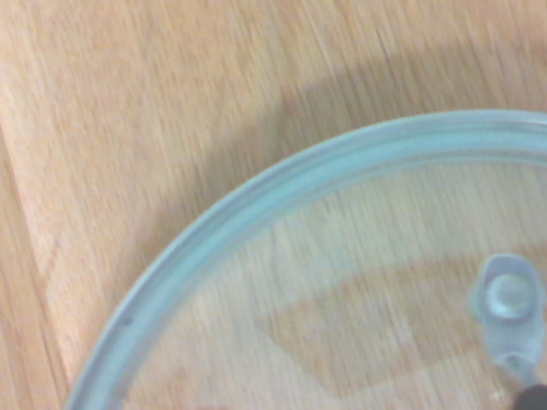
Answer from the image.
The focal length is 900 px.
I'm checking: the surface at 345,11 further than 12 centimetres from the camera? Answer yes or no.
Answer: Yes
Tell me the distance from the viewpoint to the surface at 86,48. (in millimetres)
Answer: Approximately 193 millimetres
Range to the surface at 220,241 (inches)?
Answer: Approximately 7.4 inches
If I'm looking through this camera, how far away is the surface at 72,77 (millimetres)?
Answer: Approximately 192 millimetres
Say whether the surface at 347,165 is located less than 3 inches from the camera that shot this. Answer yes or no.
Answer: No
